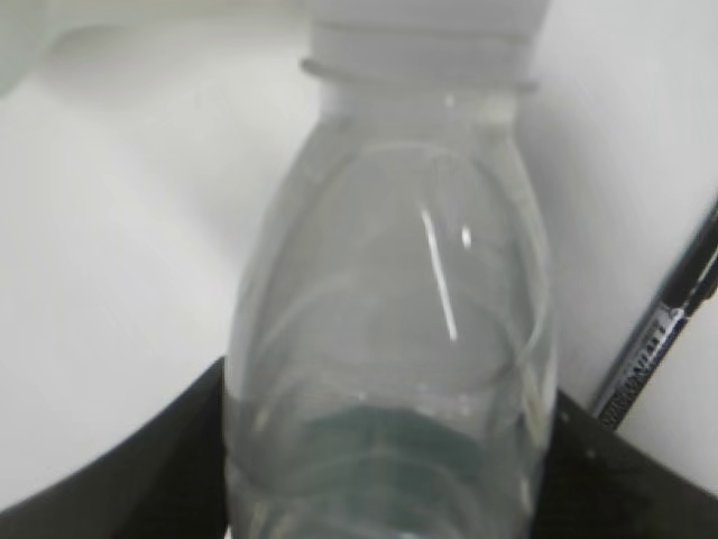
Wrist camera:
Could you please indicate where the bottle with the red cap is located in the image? The bottle in the centre of the image has a white cap rather than a red one.
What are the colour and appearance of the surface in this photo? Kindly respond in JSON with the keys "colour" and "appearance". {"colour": "white", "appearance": "plain"}
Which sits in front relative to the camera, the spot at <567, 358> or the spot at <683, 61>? the spot at <683, 61>
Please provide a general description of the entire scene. A transparent bottle with a white cap occupies the centre of the view, seen from close above. A dark pen or marker with printed lettering lies to its right, and dark gripper parts are visible along the lower edge. A blurred, pale object appears in the upper left corner.
